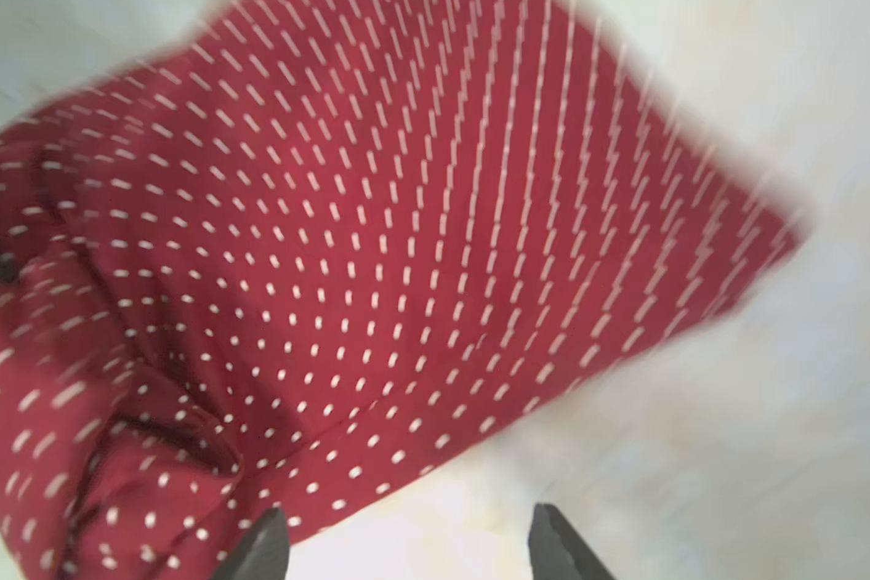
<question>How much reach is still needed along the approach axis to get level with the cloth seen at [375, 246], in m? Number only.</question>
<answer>0.106</answer>
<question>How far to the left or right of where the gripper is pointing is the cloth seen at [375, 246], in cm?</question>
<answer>left: 1.9</answer>
